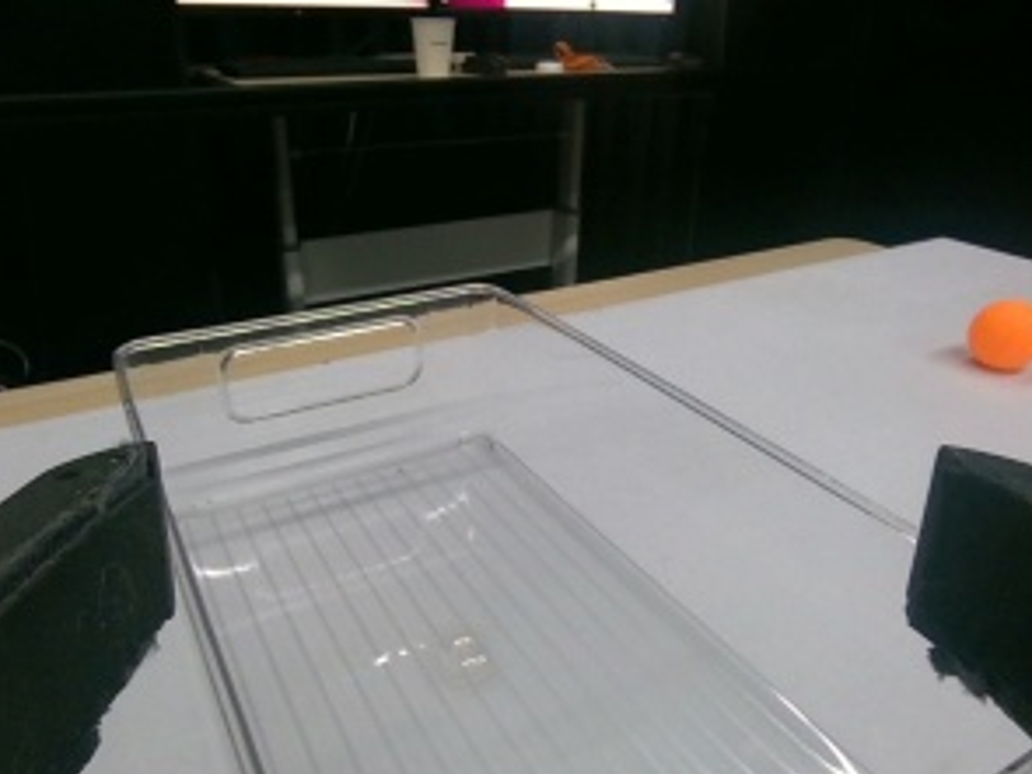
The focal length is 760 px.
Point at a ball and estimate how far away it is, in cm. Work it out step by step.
Location: (1009, 330)
Opposite edges: (1009, 299), (1009, 372)
Apparent span = 372 − 299 = 73 px
Physical span ≈ 4.4 cm
Depth = focal length × physical span ÷ apparent span = 760 × 4.4 ÷ 73 = 45.8 cm
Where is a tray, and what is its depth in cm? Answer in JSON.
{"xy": [463, 614], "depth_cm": 26.9}
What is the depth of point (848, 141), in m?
1.05
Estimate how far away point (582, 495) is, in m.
0.34
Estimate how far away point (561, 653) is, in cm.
25.3
